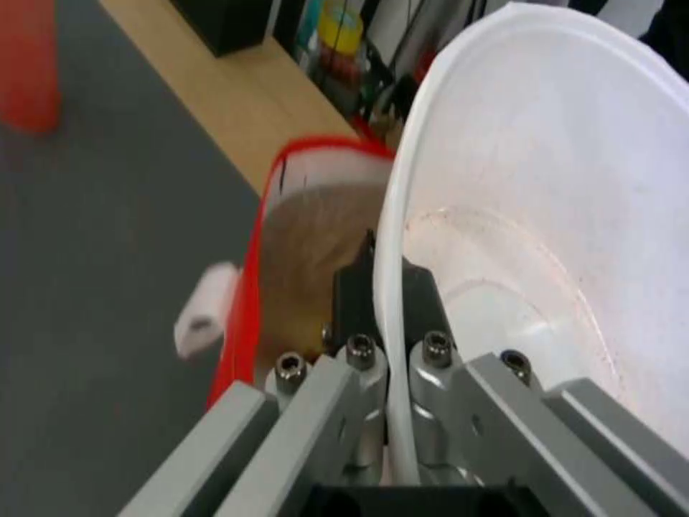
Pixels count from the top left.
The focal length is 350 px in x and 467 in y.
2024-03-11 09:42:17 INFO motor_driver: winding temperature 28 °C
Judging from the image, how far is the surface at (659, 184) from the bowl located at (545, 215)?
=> roughly 52 millimeters
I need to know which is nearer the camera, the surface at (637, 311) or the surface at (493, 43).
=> Pretty sure it's the surface at (493, 43).
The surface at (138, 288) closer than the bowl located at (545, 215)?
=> nope
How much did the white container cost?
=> The photo can't tell me what it cost.
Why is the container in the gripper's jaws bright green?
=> It isn't green; it's white.
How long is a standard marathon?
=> About 42.2 kilometres
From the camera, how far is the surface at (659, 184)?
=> Somewhere near 177 millimeters.
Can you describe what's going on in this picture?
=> A metal gripper is holding the rim of a white container, with a red-rimmed container, a pale roll and a wooden surface behind it.
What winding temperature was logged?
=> 28 °C
